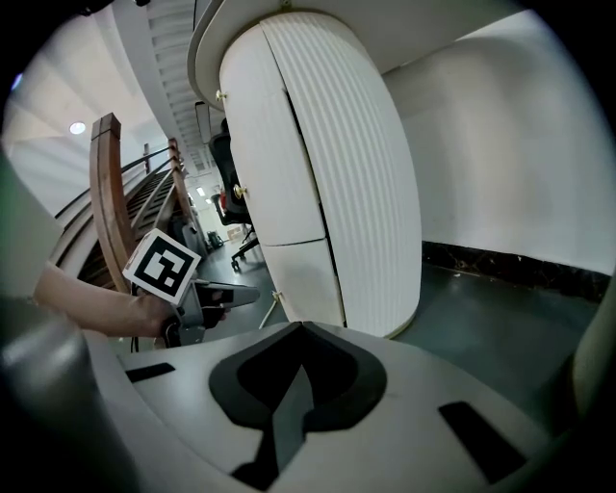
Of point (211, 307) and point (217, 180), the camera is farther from point (217, 180).
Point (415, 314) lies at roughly 290 mm from the camera.
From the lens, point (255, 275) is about 885 mm away.
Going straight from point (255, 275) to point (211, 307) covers 748 mm.
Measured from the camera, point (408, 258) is 221 mm away.
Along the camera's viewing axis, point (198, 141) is 2501 mm out.
